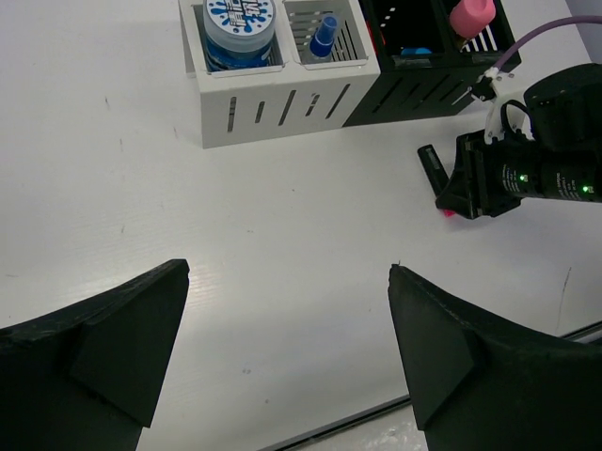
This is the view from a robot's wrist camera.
Operator: What's the camera depth reading for the blue-white patterned disc at (237, 19)? (in inches)
Robot: 12.5 inches
Operator: How much distance lies between the black organiser at (414, 89) and the spot at (229, 256), point to point? (in inches)
Robot: 11.8 inches
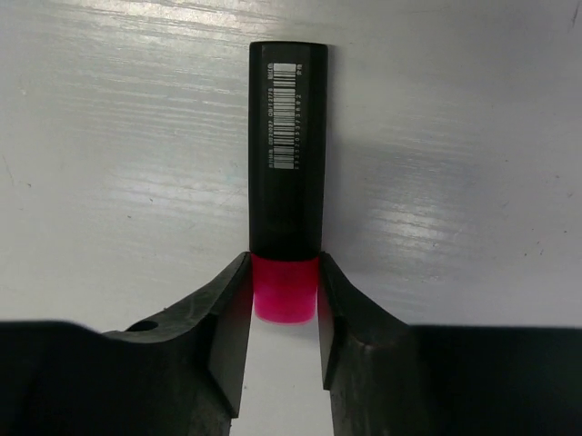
Operator: What's the camera depth reading for the spot at (253, 66)? (in inches)
Robot: 4.4 inches
Operator: How much distance lies between the spot at (515, 57) and the black highlighter at (286, 136), point to point? (in inches)
Robot: 2.9 inches
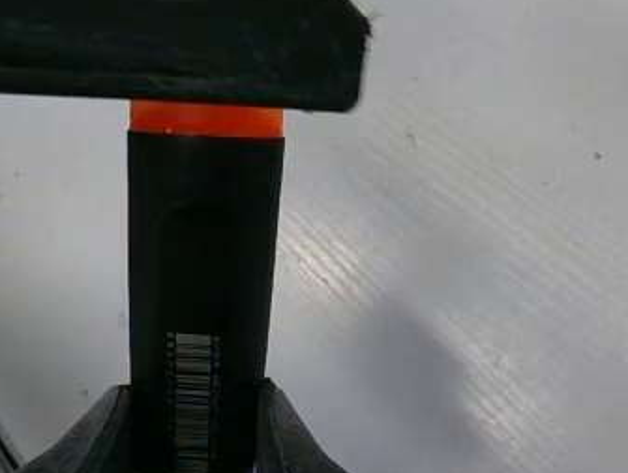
Operator: What's the camera depth reading for the spot at (265, 32)? (in inches)
Robot: 4.1 inches
Operator: How much distance lies between the orange-capped highlighter at (199, 318) and the spot at (265, 32), point to point? (in inches)
Robot: 2.0 inches
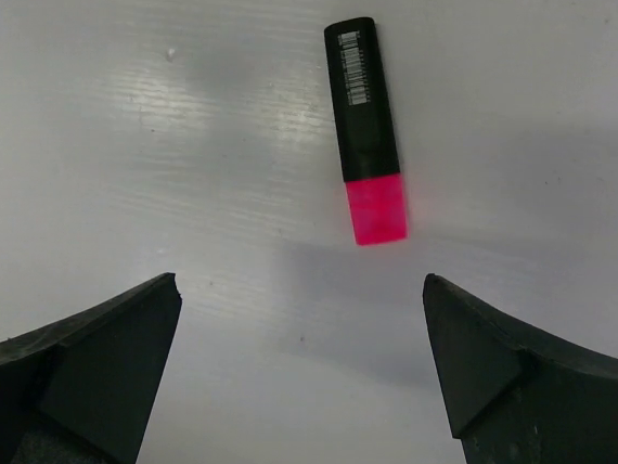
Operator: What's the camera depth reading for the pink-capped highlighter at (365, 130)? (in inches)
Robot: 7.7 inches
Operator: How much distance lies between the pink-capped highlighter at (365, 130) and the spot at (569, 81), point to point? (in inches)
Robot: 3.8 inches
